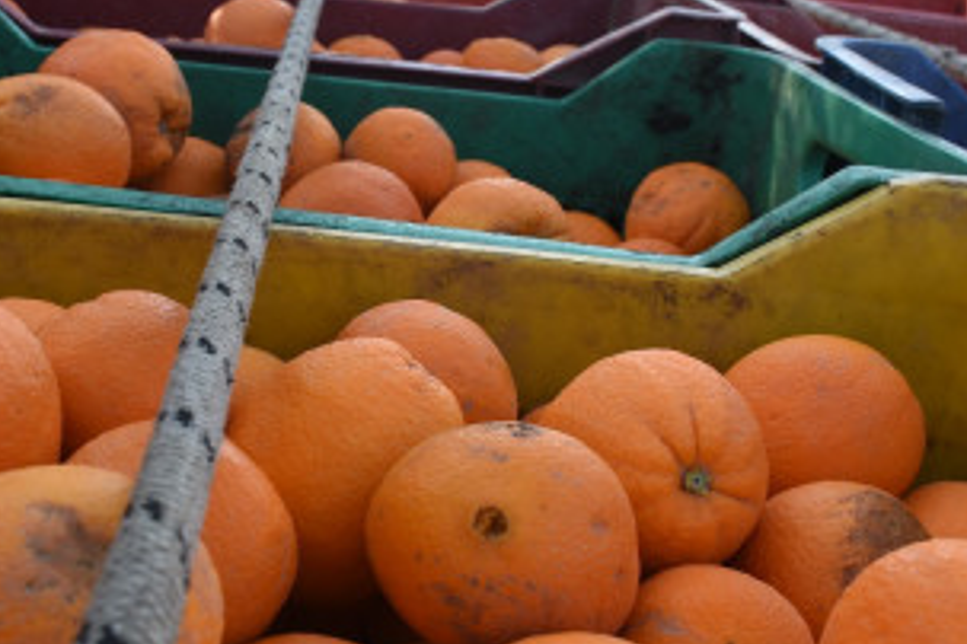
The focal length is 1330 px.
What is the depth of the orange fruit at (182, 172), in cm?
75.7
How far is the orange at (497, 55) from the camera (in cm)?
102.2
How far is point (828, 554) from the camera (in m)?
0.463
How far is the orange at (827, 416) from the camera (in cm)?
50.7
